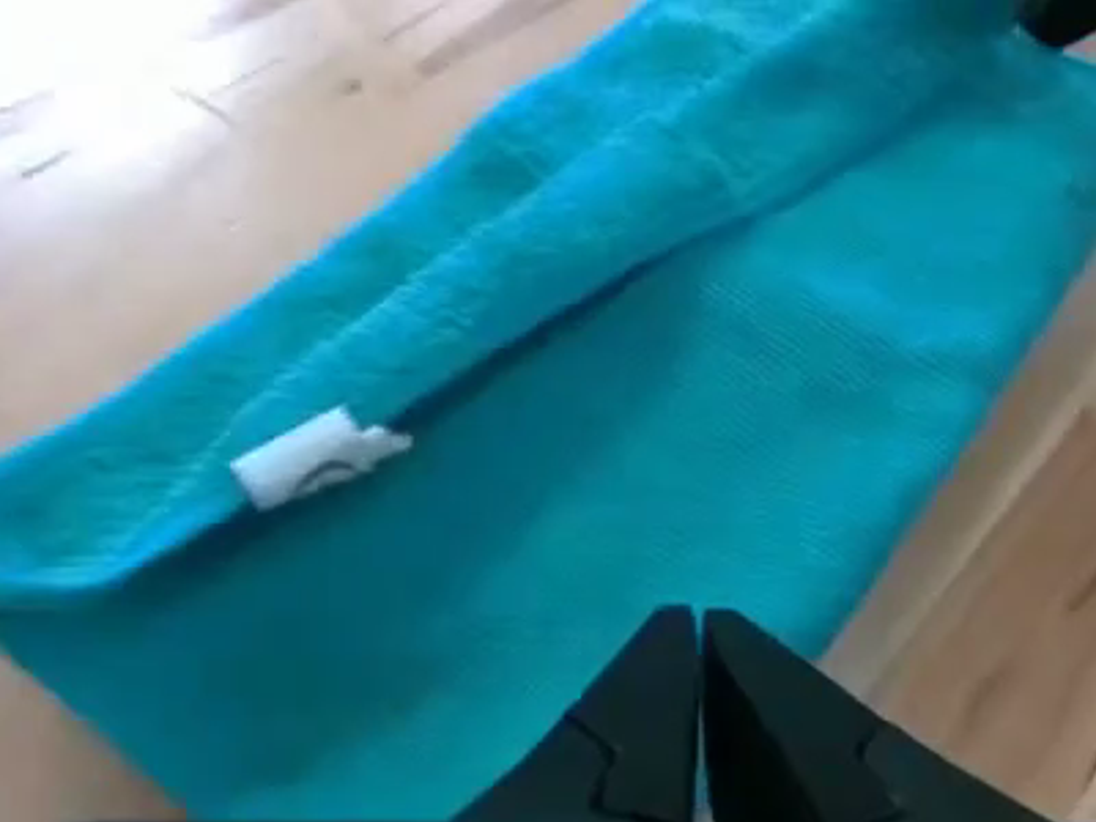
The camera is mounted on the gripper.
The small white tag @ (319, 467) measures 0.5 in across.
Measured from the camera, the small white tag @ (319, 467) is 6.3 in away.
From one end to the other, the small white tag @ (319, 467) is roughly 1.1 in.
